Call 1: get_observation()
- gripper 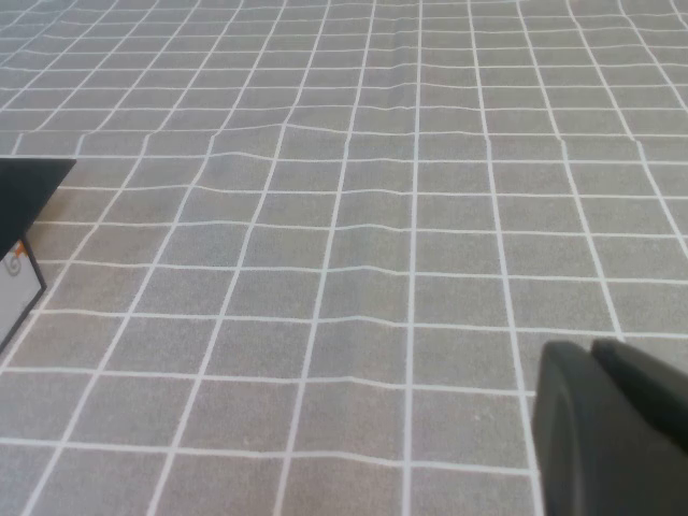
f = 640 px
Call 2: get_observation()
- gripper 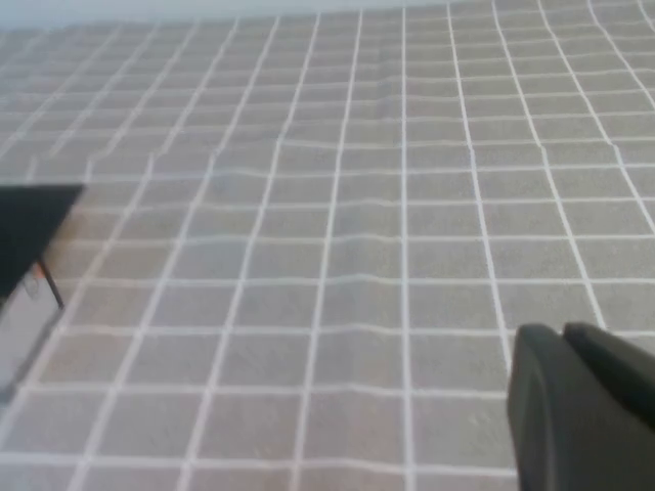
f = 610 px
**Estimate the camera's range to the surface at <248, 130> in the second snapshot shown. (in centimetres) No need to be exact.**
52 centimetres

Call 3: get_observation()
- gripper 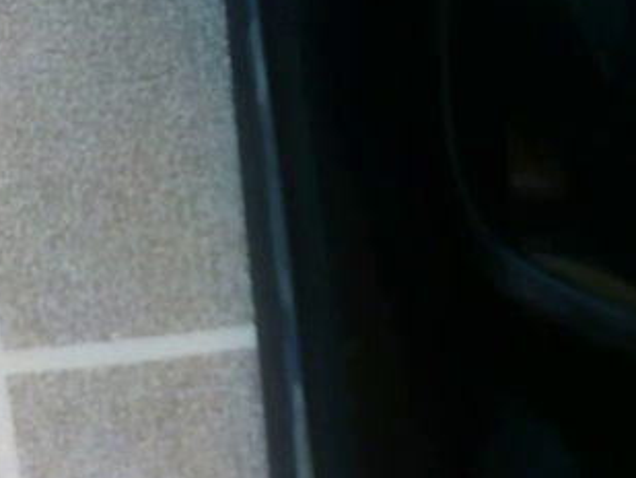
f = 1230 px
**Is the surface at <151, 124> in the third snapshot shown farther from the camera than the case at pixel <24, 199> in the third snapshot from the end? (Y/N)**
N

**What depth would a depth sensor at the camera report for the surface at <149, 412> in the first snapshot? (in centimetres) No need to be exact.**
28 centimetres

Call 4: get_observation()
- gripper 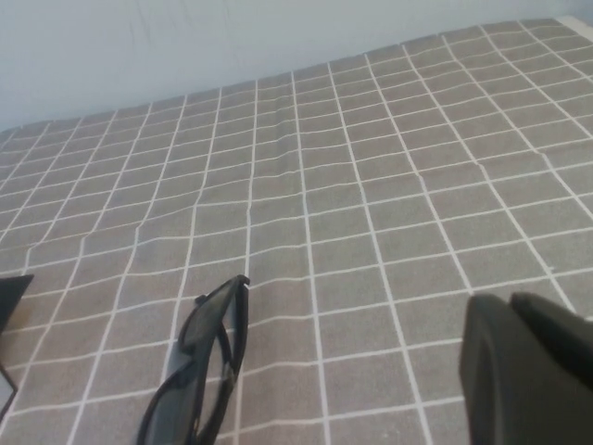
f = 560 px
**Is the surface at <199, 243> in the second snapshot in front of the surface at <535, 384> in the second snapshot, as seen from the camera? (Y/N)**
N

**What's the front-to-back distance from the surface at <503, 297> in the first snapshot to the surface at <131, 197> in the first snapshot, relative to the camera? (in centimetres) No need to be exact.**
9 centimetres

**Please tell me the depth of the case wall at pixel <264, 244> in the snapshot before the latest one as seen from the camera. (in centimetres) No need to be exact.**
14 centimetres

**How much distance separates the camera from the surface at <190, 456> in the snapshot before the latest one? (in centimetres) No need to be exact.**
15 centimetres

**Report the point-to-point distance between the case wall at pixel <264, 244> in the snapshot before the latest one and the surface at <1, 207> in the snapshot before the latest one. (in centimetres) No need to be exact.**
3 centimetres

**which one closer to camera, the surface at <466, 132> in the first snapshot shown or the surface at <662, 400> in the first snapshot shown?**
The surface at <662, 400> in the first snapshot shown

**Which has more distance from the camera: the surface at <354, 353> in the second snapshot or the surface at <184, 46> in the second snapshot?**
The surface at <184, 46> in the second snapshot

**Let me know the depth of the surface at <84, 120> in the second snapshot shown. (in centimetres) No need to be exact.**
56 centimetres

